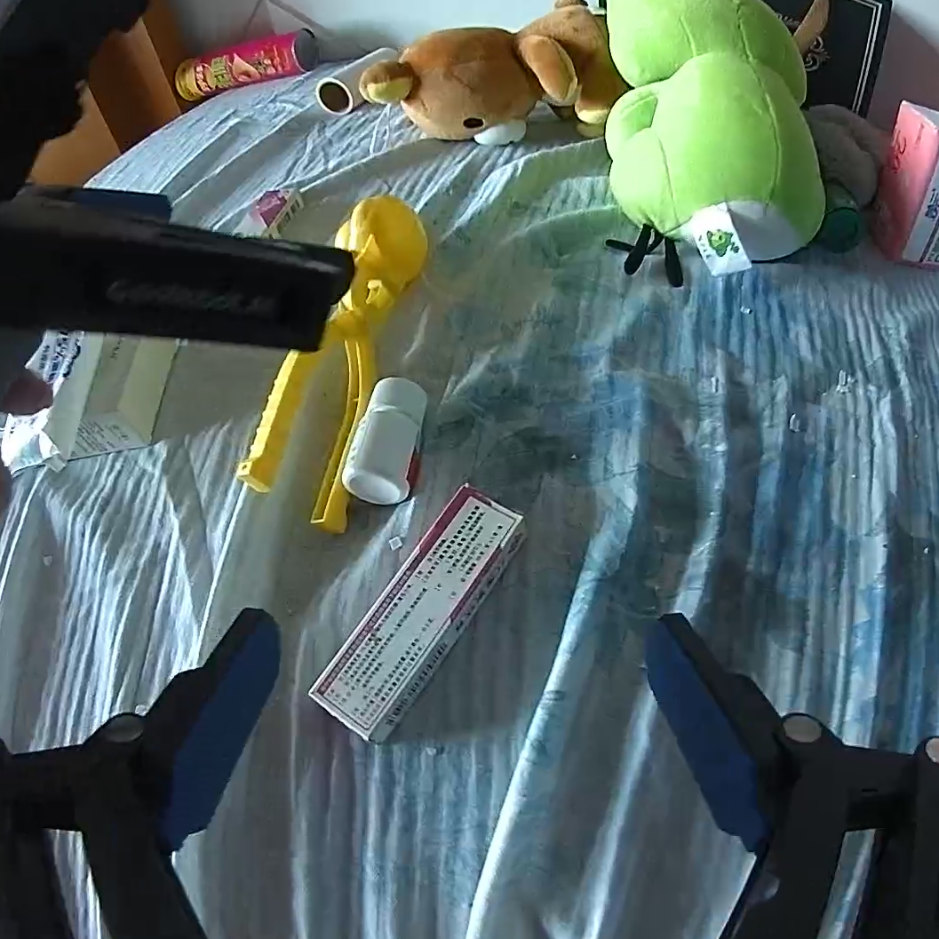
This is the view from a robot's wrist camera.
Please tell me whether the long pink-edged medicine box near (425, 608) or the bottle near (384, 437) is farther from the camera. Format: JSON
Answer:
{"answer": "bottle"}
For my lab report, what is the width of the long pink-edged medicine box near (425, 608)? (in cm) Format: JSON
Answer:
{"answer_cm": 3.2}
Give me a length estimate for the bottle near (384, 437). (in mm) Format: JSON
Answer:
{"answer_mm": 56}
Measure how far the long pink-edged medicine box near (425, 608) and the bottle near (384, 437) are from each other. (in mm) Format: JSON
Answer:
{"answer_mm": 72}
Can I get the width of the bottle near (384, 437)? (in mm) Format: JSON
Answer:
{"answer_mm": 27}
